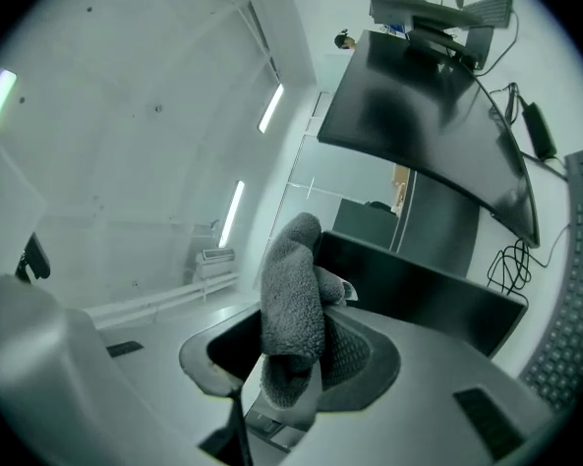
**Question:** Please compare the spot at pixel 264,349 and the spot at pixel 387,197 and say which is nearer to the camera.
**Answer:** spot at pixel 264,349

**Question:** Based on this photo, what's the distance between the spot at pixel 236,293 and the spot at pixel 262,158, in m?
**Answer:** 3.12

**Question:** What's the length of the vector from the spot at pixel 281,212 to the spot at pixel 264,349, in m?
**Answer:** 2.90

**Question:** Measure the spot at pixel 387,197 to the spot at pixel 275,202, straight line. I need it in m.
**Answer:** 2.16

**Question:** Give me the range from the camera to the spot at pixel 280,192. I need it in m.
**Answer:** 2.96

